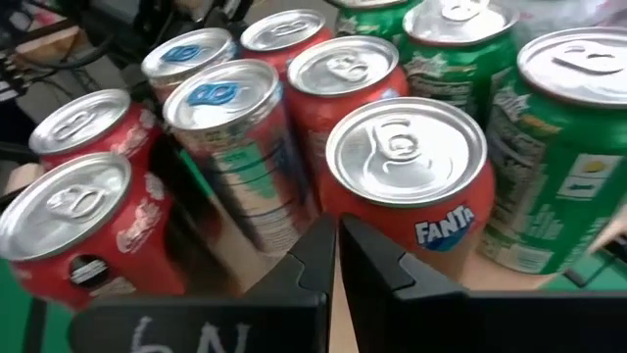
As for the spot at column 372, row 187 and the spot at column 259, row 132, the farther away is the spot at column 259, row 132.
Ranking the spot at column 111, row 311 and the spot at column 599, row 79 by depth, the farther comes out as the spot at column 599, row 79.
The camera's distance to the spot at column 567, row 263 is greater than its distance to the spot at column 623, row 148 by 2.1 inches.
The 3D distance between the spot at column 514, row 93 and the spot at column 259, row 132 comes to 4.2 inches.
